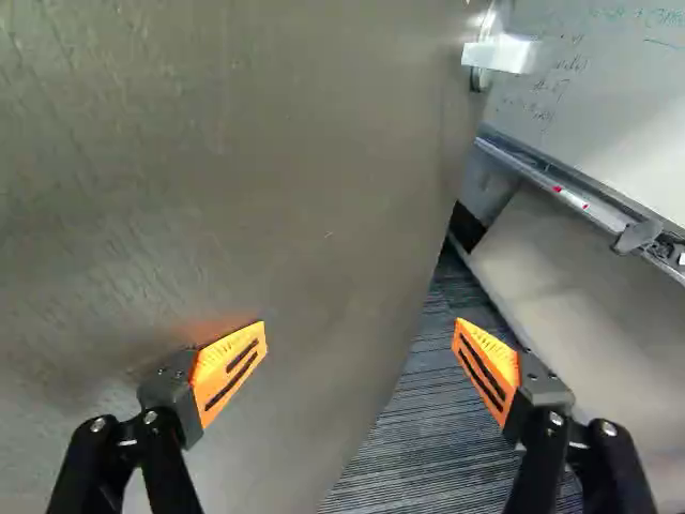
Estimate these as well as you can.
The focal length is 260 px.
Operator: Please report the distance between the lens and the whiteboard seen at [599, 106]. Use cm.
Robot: About 65.8 centimetres from the camera.
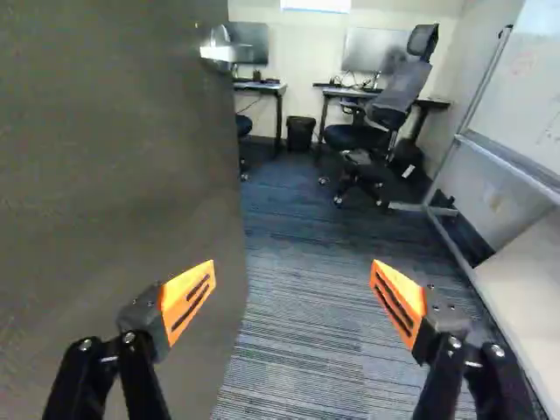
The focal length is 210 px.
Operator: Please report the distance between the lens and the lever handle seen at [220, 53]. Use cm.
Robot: About 36.7 centimetres from the camera.
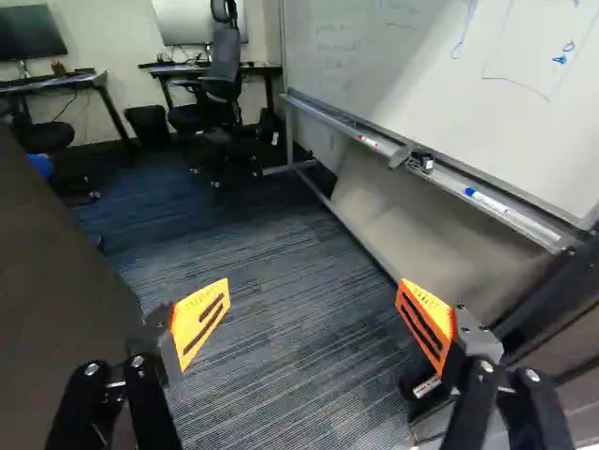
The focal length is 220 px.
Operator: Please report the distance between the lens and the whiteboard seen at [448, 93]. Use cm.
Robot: About 62.3 centimetres from the camera.
